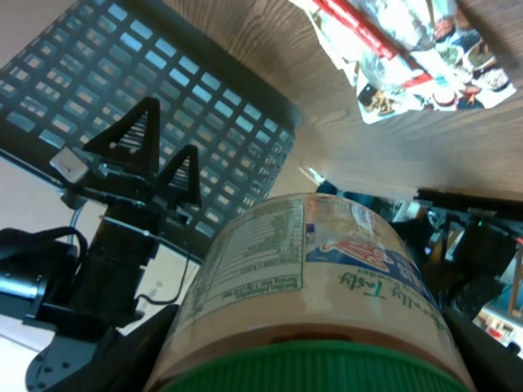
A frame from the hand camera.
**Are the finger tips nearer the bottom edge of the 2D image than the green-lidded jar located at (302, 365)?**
No.

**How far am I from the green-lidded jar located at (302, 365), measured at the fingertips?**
3.9cm away.

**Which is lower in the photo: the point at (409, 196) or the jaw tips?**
In the photo, the jaw tips appear lower than the point at (409, 196).

